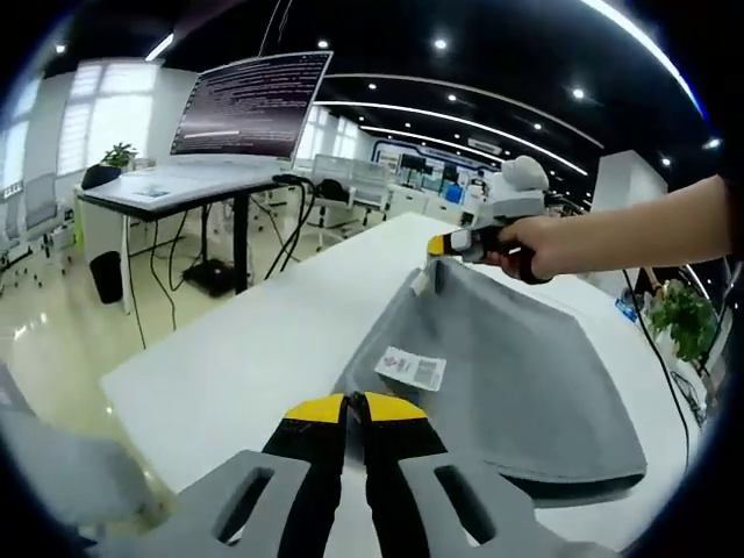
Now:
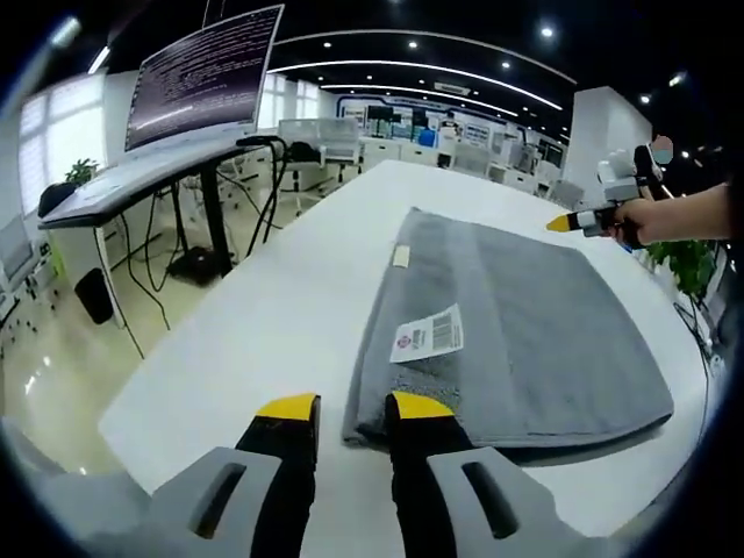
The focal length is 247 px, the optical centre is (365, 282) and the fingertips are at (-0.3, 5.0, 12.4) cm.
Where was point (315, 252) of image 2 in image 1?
[327, 287]
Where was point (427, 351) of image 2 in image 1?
[408, 378]
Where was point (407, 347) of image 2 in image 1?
[392, 366]
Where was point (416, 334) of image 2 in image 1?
[402, 361]
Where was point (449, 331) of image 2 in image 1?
[431, 374]
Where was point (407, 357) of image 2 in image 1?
[390, 374]
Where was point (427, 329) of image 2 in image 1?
[413, 363]
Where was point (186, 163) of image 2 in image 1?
[227, 188]
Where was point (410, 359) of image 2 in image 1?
[392, 377]
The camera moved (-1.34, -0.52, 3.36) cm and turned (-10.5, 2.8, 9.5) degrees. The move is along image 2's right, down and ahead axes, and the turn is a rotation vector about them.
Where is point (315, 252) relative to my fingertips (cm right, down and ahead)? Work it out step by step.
Match in image 1: (327, 287)
Lens distortion: small
Corrected for the turn = (327, 287) rotated by (10.5, -2.8, -9.5) degrees = (312, 249)
Disparity in x = 312 - 315 = -3 px, too small to triangulate
Depth: about 26.4 cm
Right of the camera = (x - centre x) * depth / focal length = (315 - 365) * 26.4 / 247 = -5.3 cm
Down from the camera = (y - centre y) * depth / focal length = (252 - 282) * 26.4 / 247 = -3.2 cm
From the fingertips = (right, down, depth) - fingertips = (-5.3, -3.2, 26.4) - (-0.3, 5.0, 12.4) = (-5.0, -8.2, 14.0) cm
Between the fingers? no
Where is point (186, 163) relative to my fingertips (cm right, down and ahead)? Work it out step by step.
Match in image 1: (227, 188)
Lens distortion: too large to triangulate
Depth: about 17.1 cm
Right of the camera: about -17.3 cm
Down from the camera: about -11.6 cm
From the fingertips = (right, down, depth) - fingertips = (-17.3, -11.6, 17.1) - (-0.3, 5.0, 12.4) = (-17.0, -16.6, 4.7) cm
Between the fingers? no
